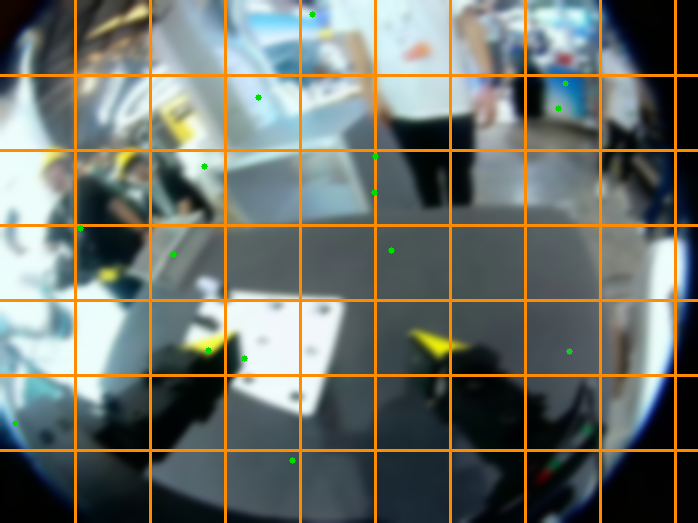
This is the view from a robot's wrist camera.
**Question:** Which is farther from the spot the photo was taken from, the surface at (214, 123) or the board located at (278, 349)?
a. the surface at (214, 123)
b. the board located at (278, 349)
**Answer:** a

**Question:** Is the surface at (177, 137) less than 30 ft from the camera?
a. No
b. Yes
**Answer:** b

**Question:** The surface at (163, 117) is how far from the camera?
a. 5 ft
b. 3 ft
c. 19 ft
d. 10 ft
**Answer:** d

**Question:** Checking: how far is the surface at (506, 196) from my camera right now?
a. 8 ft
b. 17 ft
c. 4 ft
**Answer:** c

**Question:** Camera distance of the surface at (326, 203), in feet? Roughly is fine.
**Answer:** 4 ft.

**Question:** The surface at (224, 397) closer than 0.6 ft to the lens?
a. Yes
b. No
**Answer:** b

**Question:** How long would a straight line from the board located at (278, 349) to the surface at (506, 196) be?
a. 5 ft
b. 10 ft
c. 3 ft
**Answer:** a

